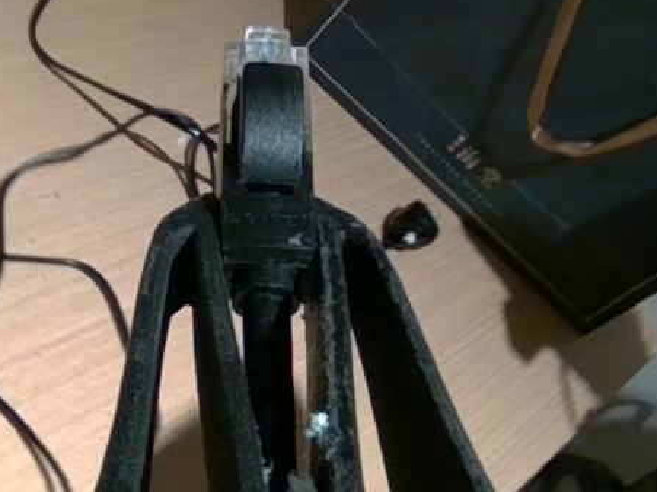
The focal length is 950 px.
[INFO] pixel (638, 82) z distance from camera: 68 cm.
[INFO] pixel (127, 105) z distance from camera: 62 cm.
[INFO] pixel (545, 422) z distance from camera: 70 cm.
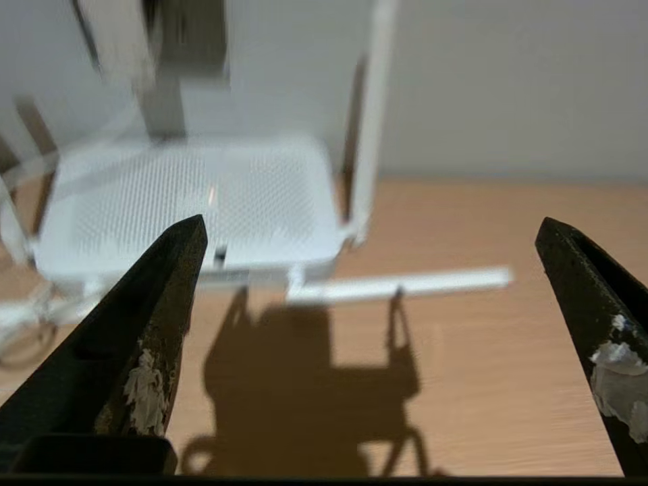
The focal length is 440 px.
[INFO] pixel (50, 155) z distance from camera: 39 cm.
[INFO] the flat white router at (194, 203) z distance from camera: 34 cm.
[INFO] pixel (43, 289) z distance from camera: 32 cm.
